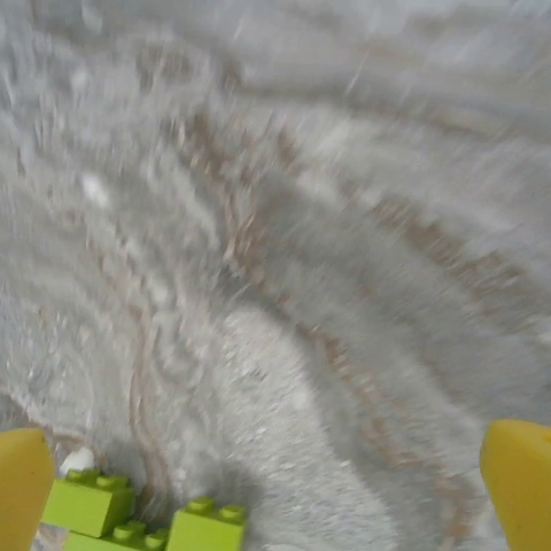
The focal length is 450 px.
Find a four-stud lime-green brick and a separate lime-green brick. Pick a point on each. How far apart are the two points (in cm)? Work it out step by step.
Four-stud lime-green brick: at (90, 504), depth ≈ 20.9 cm
Separate lime-green brick: at (202, 528), depth ≈ 20.1 cm
Gap in the image plane ≈ 5.4 cm
Depth gap = 20.9 - 20.1 = 0.8 cm
Total distance = √(gap in the image plane² + depth gap²) = √(5.4² + 0.8²) = 5.5 cm
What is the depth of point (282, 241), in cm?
28.6
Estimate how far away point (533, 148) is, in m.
0.294
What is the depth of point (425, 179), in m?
0.293
